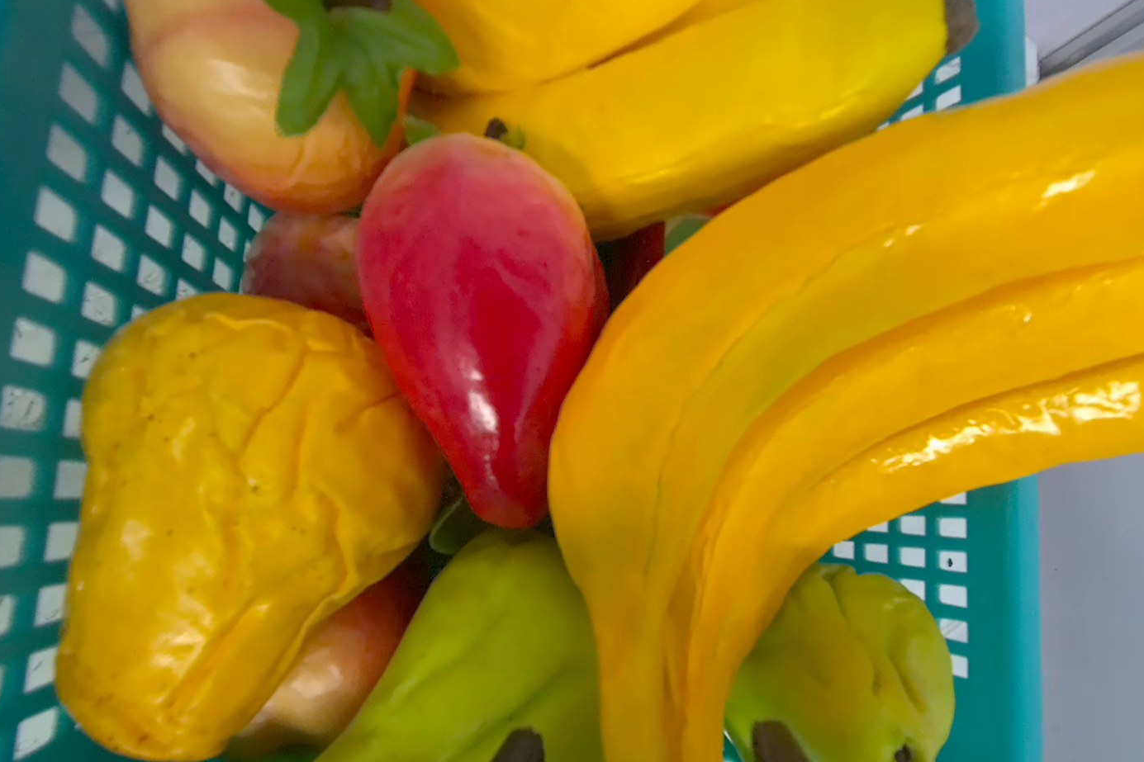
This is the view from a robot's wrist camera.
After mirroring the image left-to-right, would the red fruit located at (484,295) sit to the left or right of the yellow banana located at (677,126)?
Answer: Right.
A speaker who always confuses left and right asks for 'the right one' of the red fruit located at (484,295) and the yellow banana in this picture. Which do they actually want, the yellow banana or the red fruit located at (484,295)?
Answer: The red fruit.
